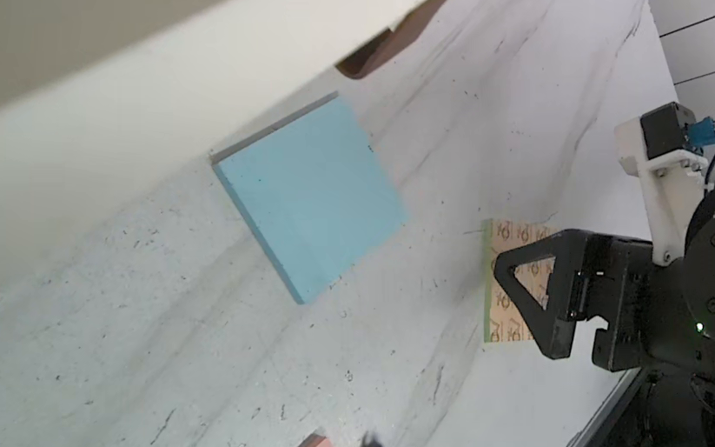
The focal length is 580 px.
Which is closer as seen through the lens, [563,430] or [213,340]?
[213,340]

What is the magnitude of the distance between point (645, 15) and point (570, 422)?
0.397m

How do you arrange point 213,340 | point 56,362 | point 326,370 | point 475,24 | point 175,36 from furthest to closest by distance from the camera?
1. point 475,24
2. point 326,370
3. point 213,340
4. point 56,362
5. point 175,36

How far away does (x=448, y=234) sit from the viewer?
1.272ft

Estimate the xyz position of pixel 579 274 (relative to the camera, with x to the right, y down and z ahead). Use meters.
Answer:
(0.112, 0.027, 0.291)

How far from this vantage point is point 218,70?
0.077 meters

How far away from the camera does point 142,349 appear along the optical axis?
294mm

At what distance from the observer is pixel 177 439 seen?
0.300m

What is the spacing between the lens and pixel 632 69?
53.0 cm

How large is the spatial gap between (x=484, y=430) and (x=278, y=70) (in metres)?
0.354

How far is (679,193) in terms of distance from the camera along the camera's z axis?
280 millimetres

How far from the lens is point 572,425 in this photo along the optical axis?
1.440ft

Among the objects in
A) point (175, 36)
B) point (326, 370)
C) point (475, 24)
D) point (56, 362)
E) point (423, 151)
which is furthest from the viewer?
point (475, 24)

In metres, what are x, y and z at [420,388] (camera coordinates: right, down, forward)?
(0.040, 0.090, 0.368)

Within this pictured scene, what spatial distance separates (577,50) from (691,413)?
29.8 cm

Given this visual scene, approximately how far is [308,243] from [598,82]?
12.56 inches

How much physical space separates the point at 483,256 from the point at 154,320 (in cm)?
19.6

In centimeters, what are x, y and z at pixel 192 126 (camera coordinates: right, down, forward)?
(-1.8, -1.1, 7.6)

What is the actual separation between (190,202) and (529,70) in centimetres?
26.6

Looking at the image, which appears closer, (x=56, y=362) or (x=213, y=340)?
(x=56, y=362)

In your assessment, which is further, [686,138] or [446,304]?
[446,304]

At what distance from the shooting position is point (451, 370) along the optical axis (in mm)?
381

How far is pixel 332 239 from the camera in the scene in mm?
342
